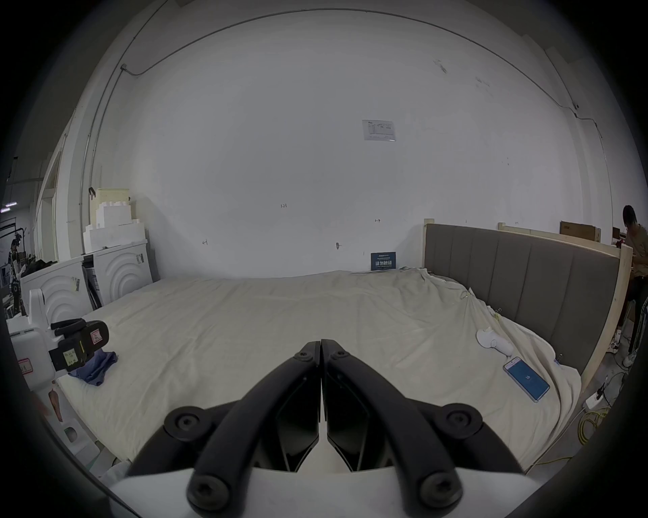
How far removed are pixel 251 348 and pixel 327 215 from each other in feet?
3.10

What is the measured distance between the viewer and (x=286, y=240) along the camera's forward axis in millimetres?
1268

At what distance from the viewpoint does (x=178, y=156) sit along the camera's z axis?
112.9 centimetres

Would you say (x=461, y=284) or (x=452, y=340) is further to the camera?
(x=461, y=284)

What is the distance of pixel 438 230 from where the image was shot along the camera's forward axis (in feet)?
3.16

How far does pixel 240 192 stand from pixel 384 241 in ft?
3.45

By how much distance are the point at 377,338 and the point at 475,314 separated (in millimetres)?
374

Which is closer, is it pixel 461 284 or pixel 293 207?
pixel 461 284

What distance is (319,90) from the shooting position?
103.1 centimetres

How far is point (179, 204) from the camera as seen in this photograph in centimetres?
121.7

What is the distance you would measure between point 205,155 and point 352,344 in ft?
5.11

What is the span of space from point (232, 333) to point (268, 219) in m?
0.85

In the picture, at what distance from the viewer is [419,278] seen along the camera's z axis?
0.97 m

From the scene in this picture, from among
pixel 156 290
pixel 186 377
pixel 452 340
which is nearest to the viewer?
pixel 186 377

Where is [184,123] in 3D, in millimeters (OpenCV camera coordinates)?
(-1189, -1160, 1060)

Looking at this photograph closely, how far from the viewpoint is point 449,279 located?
0.81 metres

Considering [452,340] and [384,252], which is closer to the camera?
[452,340]

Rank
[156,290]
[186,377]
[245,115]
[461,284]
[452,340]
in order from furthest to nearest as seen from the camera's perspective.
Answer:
[245,115]
[156,290]
[461,284]
[452,340]
[186,377]

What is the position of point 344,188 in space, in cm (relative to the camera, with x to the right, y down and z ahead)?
(12.9, -46.6, 119.4)

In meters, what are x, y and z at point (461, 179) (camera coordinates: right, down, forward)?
(1.053, -0.614, 1.149)

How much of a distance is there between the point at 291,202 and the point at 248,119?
0.74 m

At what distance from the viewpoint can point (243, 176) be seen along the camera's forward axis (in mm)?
1182

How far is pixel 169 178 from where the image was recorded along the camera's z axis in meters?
1.17
